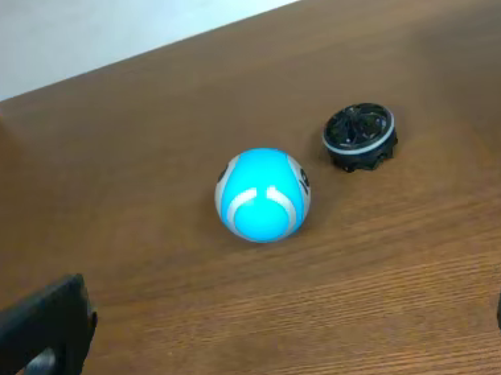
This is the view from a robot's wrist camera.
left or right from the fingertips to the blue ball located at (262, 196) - left
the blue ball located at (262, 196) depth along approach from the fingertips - 14.0 centimeters
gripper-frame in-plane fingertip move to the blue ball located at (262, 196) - left 2.1 centimeters, down 6.6 centimeters
